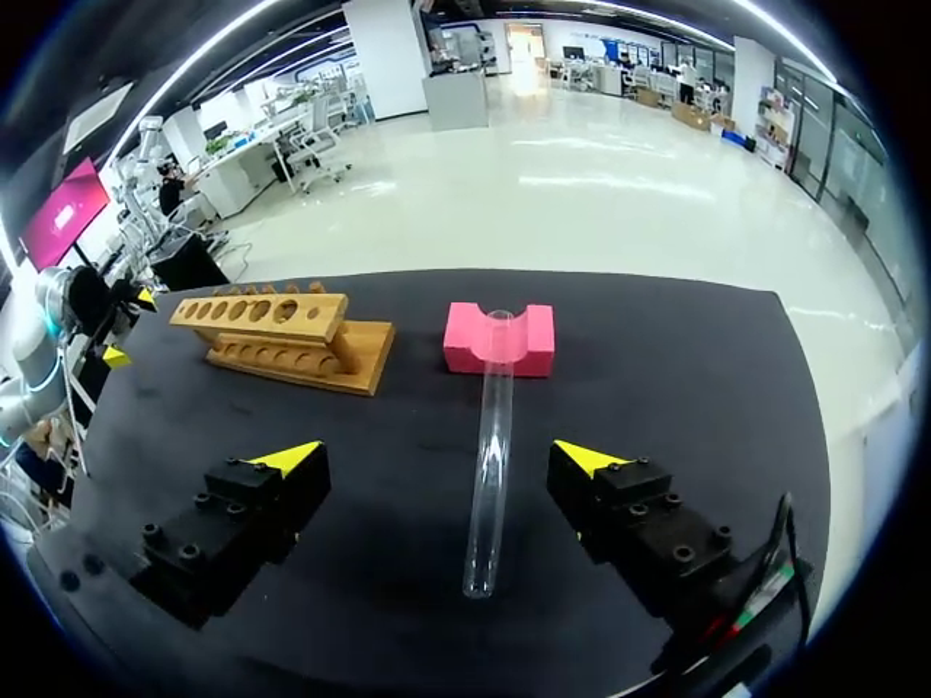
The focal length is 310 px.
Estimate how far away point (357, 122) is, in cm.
415.1
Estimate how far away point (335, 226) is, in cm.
205.3
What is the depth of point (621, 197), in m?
1.839
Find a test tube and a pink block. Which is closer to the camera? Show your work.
Test tube: pixel (489, 493), depth ≈ 18.5 cm
Pink block: pixel (531, 338), depth ≈ 20.9 cm
Depths: 18.5 < 20.9
Closer: test tube
